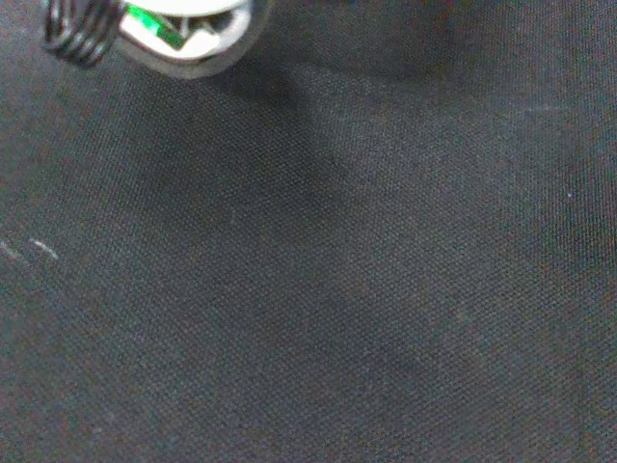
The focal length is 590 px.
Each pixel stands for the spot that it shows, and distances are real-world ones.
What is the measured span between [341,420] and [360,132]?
5.8cm

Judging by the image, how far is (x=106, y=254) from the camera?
108 mm

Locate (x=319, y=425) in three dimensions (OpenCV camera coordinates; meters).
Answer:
(0.001, 0.033, 0.099)

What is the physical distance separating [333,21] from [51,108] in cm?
6.3

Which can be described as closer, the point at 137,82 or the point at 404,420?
the point at 404,420

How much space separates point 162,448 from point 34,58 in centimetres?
8.3

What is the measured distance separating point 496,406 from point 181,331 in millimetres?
56

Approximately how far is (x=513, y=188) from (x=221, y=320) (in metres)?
0.064

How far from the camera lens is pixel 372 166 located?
0.120 meters

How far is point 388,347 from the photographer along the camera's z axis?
0.105 m

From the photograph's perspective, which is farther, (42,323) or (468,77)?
(468,77)

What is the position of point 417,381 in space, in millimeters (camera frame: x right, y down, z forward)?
(19, 26, 104)

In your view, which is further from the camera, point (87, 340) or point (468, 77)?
point (468, 77)

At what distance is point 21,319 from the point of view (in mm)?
102

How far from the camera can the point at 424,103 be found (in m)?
0.127

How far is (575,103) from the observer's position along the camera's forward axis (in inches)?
5.13

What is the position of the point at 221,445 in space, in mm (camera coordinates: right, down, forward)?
(-15, 35, 97)

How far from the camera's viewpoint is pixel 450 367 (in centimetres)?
10.5

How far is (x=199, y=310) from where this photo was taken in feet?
0.346

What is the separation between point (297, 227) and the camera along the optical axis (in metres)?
0.113

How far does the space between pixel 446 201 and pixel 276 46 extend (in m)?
0.050
